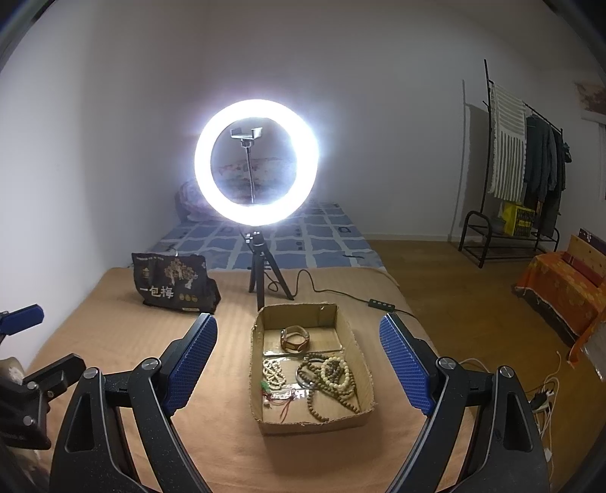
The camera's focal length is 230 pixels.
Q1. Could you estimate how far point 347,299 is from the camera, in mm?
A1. The camera is 584 mm from point 347,299.

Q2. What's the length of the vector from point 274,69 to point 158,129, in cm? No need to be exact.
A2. It comes to 95 cm.

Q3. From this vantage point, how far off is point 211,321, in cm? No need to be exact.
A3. Approximately 11 cm.

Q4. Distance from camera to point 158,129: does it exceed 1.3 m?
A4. no

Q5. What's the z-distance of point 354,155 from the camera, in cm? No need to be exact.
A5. Depth: 157 cm.

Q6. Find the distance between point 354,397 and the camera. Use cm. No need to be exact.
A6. About 31 cm from the camera.

